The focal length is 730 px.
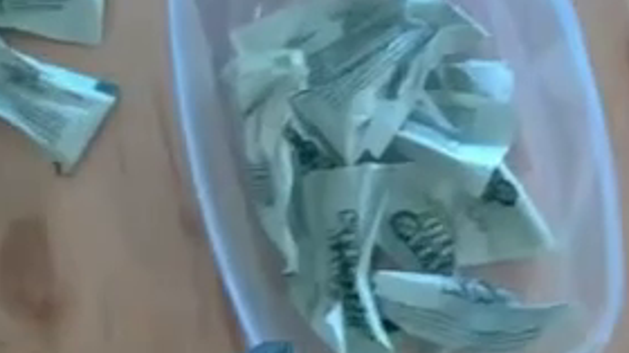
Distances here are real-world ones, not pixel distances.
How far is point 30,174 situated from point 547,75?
15.9cm

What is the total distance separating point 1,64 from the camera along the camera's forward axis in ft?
0.783

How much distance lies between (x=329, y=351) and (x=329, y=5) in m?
0.106

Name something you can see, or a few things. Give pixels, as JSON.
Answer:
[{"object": "clear bin", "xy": [394, 131]}]

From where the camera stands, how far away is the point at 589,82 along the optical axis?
0.721 feet

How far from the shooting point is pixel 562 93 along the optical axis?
22.0 centimetres

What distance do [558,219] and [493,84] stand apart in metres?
0.045

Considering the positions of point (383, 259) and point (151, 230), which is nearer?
point (383, 259)

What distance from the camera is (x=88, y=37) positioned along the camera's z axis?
9.50 inches

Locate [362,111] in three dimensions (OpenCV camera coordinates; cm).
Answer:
(1.4, -1.8, 20.4)

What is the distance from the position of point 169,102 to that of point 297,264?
6.6cm

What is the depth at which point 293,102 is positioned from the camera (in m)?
0.212

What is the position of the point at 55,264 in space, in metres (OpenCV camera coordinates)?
(-0.075, 0.026, 0.231)

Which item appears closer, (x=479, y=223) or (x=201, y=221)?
(x=479, y=223)

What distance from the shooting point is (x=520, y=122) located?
22.0 cm

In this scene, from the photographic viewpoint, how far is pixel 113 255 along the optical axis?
0.751 feet

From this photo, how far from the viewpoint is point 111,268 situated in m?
0.228

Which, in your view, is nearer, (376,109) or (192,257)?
(376,109)
